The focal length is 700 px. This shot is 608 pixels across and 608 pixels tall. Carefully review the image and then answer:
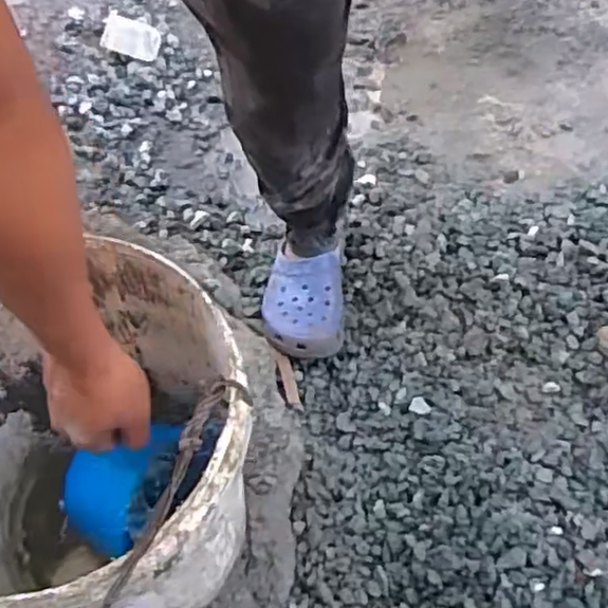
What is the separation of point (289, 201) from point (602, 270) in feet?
1.56

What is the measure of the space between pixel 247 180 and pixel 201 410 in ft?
2.48

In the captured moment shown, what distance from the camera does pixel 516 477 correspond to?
831mm

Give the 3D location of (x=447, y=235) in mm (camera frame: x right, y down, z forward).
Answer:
(227, -108, 1112)

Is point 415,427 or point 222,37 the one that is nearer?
point 222,37

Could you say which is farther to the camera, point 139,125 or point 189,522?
point 139,125

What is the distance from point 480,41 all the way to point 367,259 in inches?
20.30

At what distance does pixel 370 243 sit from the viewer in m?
1.13

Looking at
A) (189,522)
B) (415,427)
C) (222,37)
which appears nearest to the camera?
(189,522)

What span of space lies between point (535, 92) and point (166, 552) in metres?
1.07

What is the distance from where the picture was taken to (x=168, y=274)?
611 millimetres

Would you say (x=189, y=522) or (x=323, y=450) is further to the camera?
(x=323, y=450)

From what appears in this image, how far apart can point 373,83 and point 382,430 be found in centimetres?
67.3

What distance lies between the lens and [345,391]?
3.247 ft

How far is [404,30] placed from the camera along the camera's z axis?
1.34 meters

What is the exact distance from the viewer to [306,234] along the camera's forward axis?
101.3 cm

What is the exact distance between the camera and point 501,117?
1.24 m

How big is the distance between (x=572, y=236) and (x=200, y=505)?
2.620 ft

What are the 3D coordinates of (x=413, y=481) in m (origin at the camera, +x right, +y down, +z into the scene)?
(0.137, 0.221, 0.870)

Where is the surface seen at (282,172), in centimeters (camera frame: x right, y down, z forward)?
(-2.5, -15.6, 84.6)

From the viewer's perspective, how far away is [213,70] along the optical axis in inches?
51.17

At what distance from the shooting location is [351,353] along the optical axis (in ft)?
3.35

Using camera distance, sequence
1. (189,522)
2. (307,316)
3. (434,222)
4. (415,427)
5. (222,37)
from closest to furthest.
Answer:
1. (189,522)
2. (222,37)
3. (415,427)
4. (307,316)
5. (434,222)
